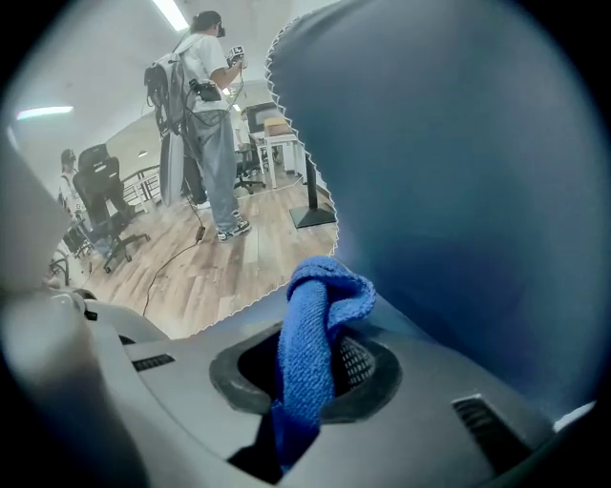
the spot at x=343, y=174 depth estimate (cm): 11.8
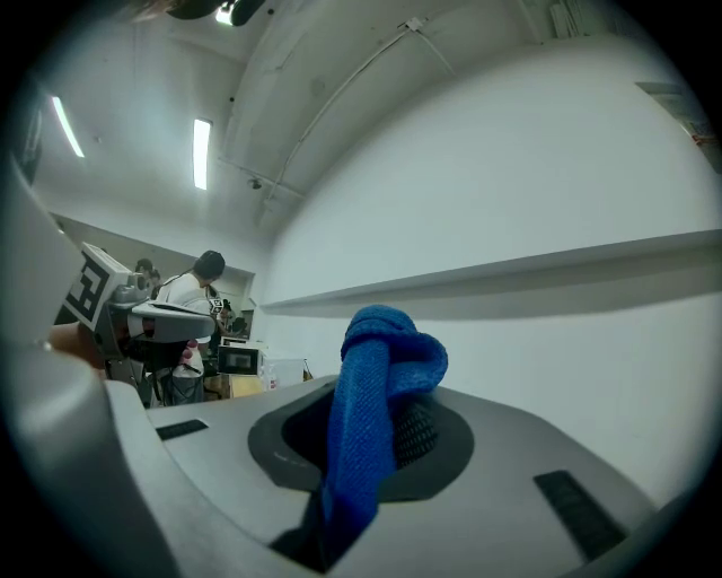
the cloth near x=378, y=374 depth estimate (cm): 7.3
